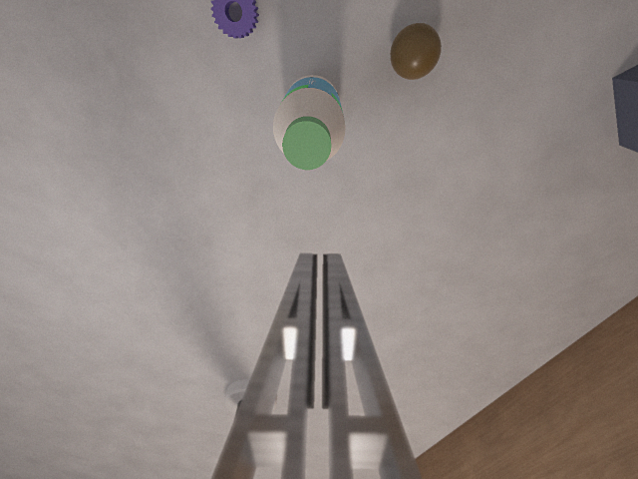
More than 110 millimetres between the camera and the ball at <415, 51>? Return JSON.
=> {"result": true}
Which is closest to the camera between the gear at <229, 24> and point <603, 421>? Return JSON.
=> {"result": "gear at <229, 24>"}
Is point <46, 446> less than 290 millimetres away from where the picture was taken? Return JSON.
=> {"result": false}
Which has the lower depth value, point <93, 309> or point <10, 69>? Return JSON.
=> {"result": "point <10, 69>"}
